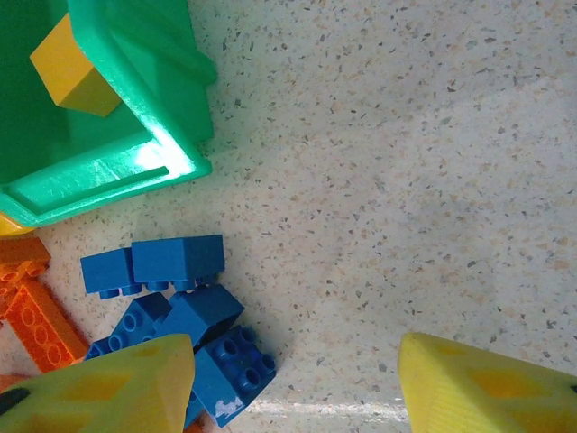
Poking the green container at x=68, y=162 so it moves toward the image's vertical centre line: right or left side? Left.
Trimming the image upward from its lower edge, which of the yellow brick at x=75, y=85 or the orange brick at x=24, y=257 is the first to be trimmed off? The orange brick.
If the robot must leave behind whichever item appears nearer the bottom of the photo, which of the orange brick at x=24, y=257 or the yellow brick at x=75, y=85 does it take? The yellow brick.
